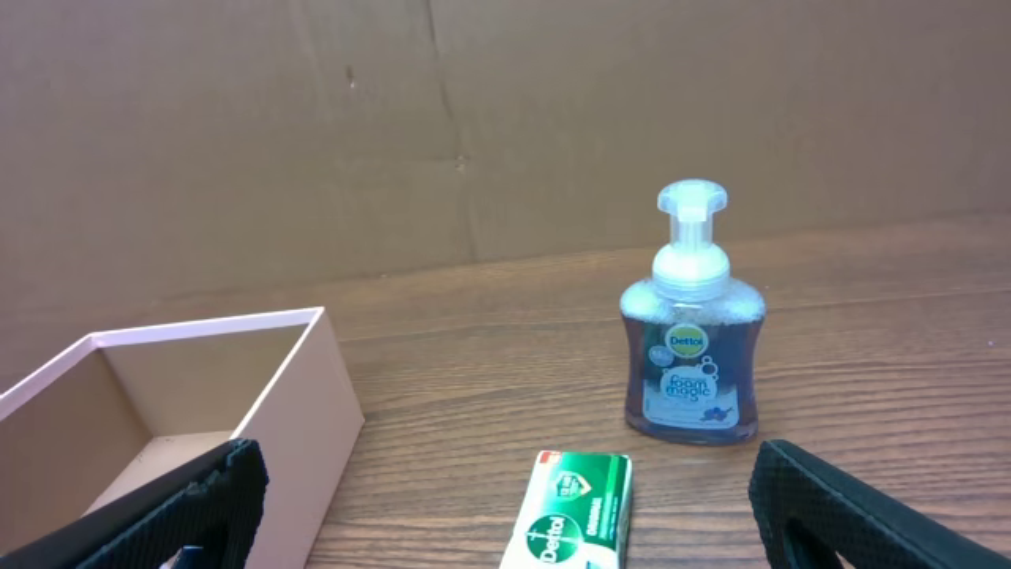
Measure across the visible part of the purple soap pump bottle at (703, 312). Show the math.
True span ≈ 7.6 cm
Edges: (623, 312), (763, 312)
Span in the image = 763 − 623 = 140 px
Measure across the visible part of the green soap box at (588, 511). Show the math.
True span ≈ 5.6 cm
Edges: (521, 509), (629, 513)
Span in the image = √((629 − 521)² + (513 − 509)²) = 108 px
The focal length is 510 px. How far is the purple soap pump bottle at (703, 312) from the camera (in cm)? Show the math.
Distance = focal length × true span ÷ span in the image = 510 × 7.6 ÷ 140 = 27.7 cm
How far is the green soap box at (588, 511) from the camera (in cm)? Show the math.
Distance = focal length × true span ÷ span in the image = 510 × 5.6 ÷ 108 = 26.4 cm
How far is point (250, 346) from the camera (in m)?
0.38
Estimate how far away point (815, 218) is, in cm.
57.3
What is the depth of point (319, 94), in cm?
56.2
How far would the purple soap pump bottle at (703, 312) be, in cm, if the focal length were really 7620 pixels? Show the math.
Distance = focal length × true span ÷ span in the image = 7620 × 7.6 ÷ 140 = 413.7 cm
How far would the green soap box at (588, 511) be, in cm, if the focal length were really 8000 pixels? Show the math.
Distance = focal length × true span ÷ span in the image = 8000 × 5.6 ÷ 108 = 414.8 cm
